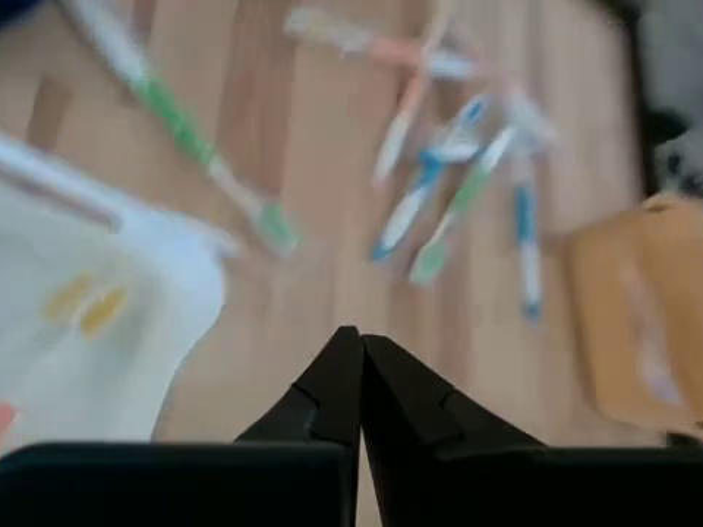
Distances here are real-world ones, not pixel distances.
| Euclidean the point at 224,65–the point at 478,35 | 0.278 metres |
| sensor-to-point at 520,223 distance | 0.435 metres |
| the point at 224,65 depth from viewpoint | 0.279 metres |
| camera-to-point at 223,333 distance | 0.247 metres |
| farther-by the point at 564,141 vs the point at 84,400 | 0.322 metres |
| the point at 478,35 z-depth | 0.454 metres |
